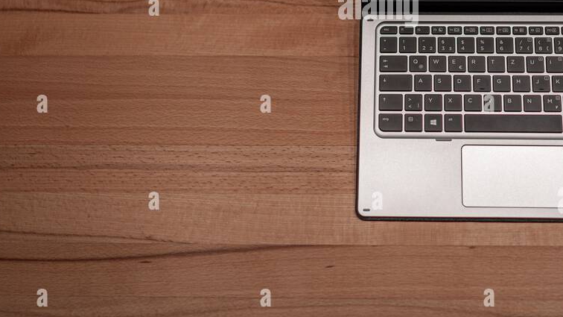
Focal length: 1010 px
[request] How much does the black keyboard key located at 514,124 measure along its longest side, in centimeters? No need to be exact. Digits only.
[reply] 9
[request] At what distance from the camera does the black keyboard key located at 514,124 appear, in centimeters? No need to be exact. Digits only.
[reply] 91
